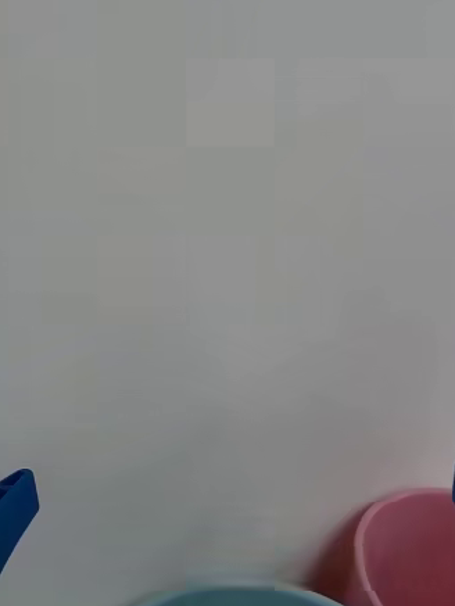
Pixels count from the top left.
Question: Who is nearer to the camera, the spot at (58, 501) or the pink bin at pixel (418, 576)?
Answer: spot at (58, 501)

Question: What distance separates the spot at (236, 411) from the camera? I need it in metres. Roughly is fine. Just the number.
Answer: 0.24

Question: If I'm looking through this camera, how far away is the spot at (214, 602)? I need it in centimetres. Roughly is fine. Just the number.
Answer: 25

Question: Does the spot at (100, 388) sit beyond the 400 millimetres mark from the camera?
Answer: no

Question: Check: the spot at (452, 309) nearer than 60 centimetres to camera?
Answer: yes

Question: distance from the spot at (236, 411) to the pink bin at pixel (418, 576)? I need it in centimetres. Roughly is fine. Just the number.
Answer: 24

